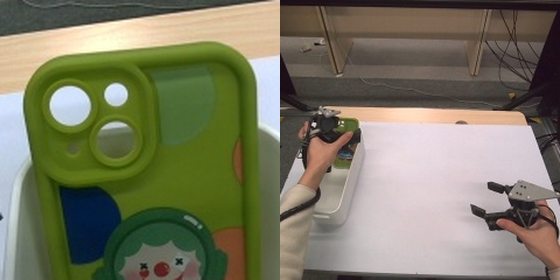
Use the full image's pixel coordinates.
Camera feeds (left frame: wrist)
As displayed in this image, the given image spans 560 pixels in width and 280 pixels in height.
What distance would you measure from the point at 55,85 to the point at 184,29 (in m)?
0.265

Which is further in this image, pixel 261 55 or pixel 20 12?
pixel 20 12

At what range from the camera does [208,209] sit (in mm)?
131

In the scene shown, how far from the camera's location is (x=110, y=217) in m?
0.129

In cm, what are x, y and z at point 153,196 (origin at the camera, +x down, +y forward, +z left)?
(2.0, 12.8, -0.5)

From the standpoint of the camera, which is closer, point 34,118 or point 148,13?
point 34,118

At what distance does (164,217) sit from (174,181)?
1.4 cm

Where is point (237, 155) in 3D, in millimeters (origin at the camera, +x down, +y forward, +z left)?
(5, 126, -34)

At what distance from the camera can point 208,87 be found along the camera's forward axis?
4.67 inches

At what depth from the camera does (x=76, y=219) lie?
0.422 ft

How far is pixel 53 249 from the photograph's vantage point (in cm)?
12.9

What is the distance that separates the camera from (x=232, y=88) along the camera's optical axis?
0.119 m

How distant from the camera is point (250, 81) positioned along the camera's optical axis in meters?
0.117

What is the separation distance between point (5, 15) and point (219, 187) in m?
1.497

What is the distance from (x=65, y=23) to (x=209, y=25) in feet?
3.718

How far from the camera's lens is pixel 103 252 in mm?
133

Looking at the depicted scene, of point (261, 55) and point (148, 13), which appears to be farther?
point (148, 13)
